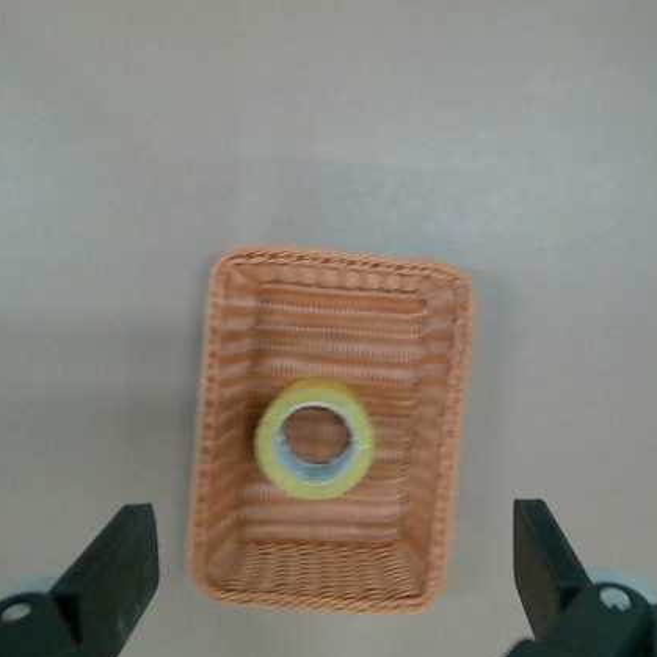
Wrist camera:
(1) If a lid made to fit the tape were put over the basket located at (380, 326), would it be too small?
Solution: Yes
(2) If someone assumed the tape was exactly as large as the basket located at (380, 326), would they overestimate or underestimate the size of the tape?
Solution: Overestimate
